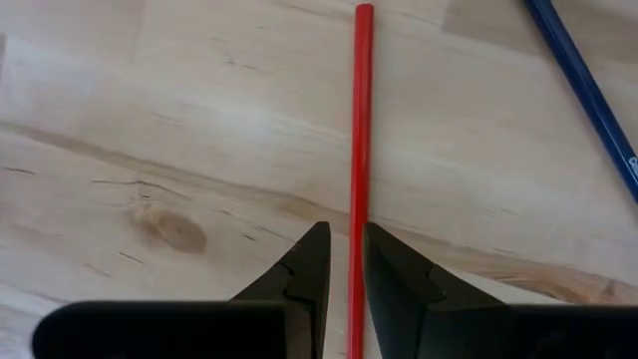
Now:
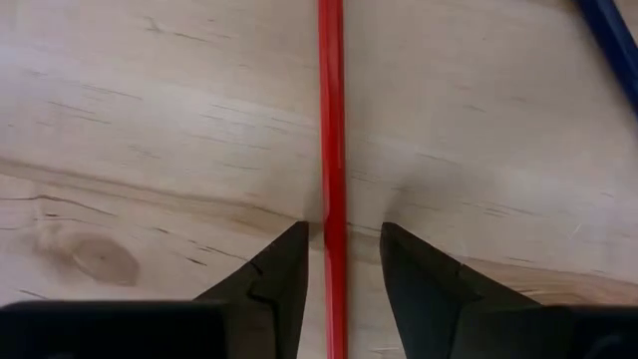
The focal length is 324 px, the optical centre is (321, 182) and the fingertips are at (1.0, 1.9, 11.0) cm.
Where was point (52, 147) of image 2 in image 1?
[150, 145]
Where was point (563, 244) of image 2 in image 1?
[542, 241]
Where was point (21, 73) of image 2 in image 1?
[131, 90]
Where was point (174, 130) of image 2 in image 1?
[240, 137]
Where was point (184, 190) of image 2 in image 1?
[244, 183]
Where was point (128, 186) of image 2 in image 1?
[202, 177]
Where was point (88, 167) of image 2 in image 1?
[174, 161]
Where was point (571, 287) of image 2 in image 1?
[548, 276]
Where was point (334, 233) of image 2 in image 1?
[358, 221]
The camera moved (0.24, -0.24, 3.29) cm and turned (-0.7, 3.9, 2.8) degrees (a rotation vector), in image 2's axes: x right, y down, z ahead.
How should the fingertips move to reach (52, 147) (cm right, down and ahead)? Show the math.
Same point in image 1: (150, 145)
Lens distortion: small
Corrected for the turn = (150, 145) rotated by (0.7, -3.9, -2.8) degrees = (119, 149)
Shift in x = 119 − 52 = 67 px
Pixels from centre = 119 − 321 = -202 px
Depth = (focal length × move right − pixels from centre × move ahead) ÷ shift = (324 × 0.24 − (-202) × 3.29) ÷ 67 = (77.76 − (-664.58)) ÷ 67 = 742.34 ÷ 67 = 11.1 cm
Right of the camera = (x − centre x) × depth ÷ focal length = (52 − 321) × 11.1 ÷ 324 = -9.2 cm
Down from the camera = (y − centre y) × depth ÷ focal length = (147 − 182) × 11.1 ÷ 324 = -1.2 cm
From the fingertips = (right, down, depth) − fingertips = (-9.2, -1.2, 11.1) − (1.0, 1.9, 11.0) = (-10.2, -3.1, 0.1) cm
Would the fingertips close on that exact spot? no
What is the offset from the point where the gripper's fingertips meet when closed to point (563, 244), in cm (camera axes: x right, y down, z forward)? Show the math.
Same point in image 1: (542, 241)
Lens distortion: small
Corrected for the turn = (542, 241) rotated by (0.7, -3.9, -2.8) degrees = (513, 225)
Shift in x = 513 − 563 = -50 px
Pixels from centre = 513 − 321 = 192 px
Depth = (focal length × move right − pixels from centre × move ahead) ÷ shift = (324 × 0.24 − 192 × 3.29) ÷ (-50) = (77.76 − 631.68) ÷ (-50) = -553.92 ÷ (-50) = 11.1 cm
Right of the camera = (x − centre x) × depth ÷ focal length = (563 − 321) × 11.1 ÷ 324 = 8.3 cm
Down from the camera = (y − centre y) × depth ÷ focal length = (244 − 182) × 11.1 ÷ 324 = 2.1 cm
From the fingertips = (right, down, depth) − fingertips = (8.3, 2.1, 11.1) − (1.0, 1.9, 11.0) = (7.3, 0.2, 0.1) cm
Would the fingertips close on that exact spot? no
